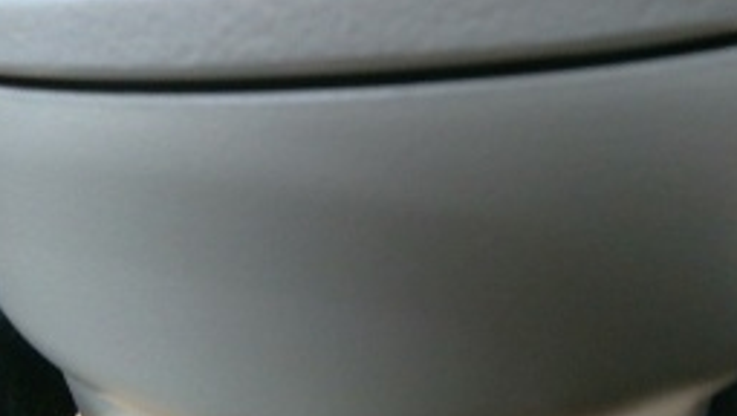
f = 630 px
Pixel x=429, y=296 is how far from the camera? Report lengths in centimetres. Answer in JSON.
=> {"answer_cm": 4.8}
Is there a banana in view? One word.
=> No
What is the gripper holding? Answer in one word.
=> Unclear
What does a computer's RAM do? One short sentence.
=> RAM temporarily stores the data and programs a computer is currently using.
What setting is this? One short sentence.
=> The setting can't be made out, because a smooth grey object seen very close up fills nearly the whole view.
